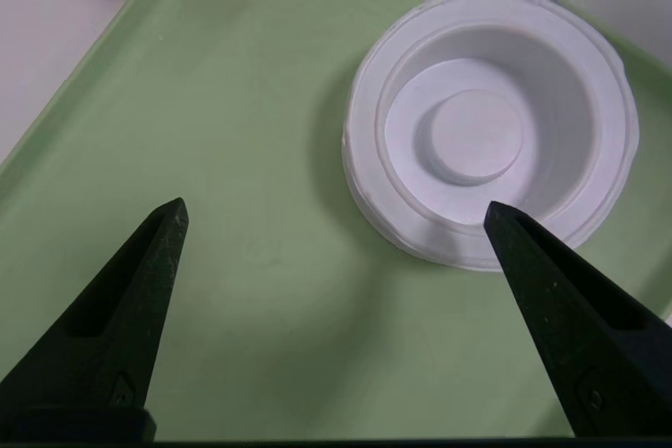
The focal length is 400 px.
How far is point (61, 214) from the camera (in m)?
0.197
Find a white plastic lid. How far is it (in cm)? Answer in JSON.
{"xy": [493, 119], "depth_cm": 16.0}
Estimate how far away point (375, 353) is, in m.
0.179
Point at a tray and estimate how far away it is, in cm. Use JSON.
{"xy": [338, 340], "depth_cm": 18.1}
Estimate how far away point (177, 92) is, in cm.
19.6
